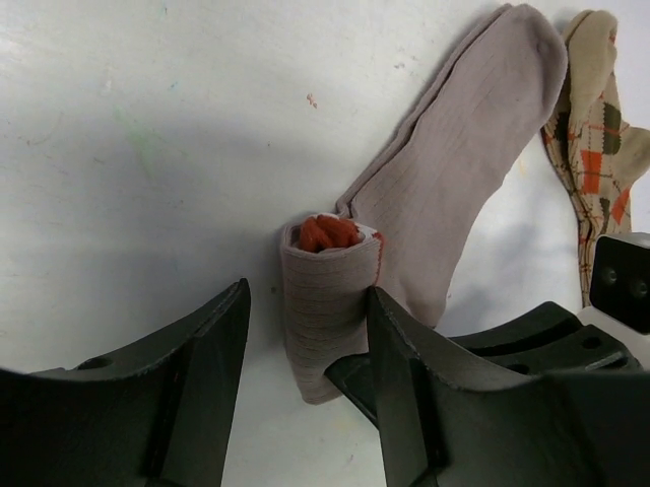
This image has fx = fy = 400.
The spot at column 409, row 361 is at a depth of 0.08 m.
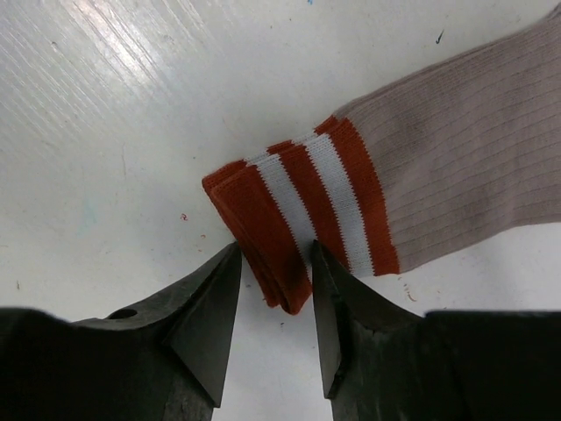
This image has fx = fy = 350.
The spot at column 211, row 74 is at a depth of 0.12 m.
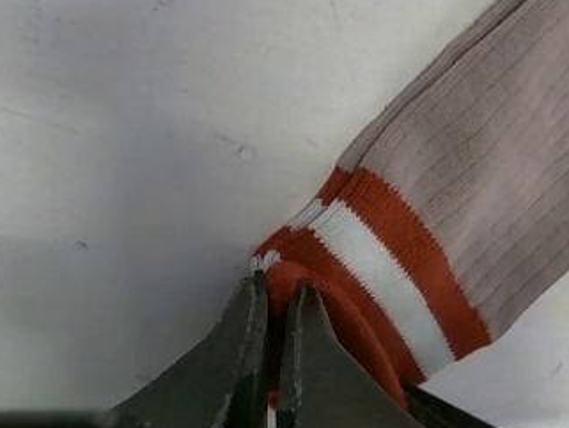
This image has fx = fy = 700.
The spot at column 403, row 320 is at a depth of 0.17 m.
